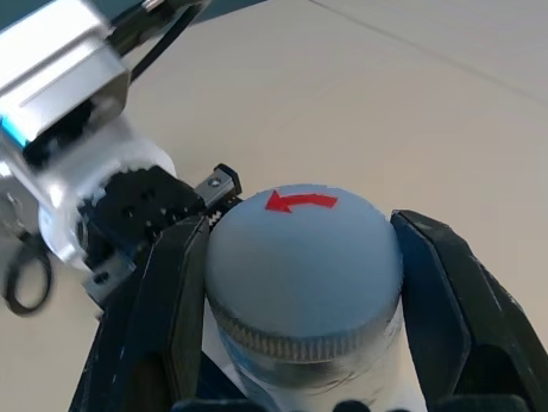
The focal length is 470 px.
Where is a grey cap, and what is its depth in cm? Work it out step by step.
Location: (306, 256)
Endpoints: (206, 273), (402, 273)
Apparent size = 402 - 206 = 196 px
Physical size: about 4.7 cm
Depth = focal length * physical size / apparent size = 470 * 4.7 / 196 = 11.3 cm
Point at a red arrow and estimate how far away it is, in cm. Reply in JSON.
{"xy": [278, 203], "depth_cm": 12.8}
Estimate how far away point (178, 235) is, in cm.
11.0
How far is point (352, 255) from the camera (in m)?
0.114
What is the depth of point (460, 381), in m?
0.083
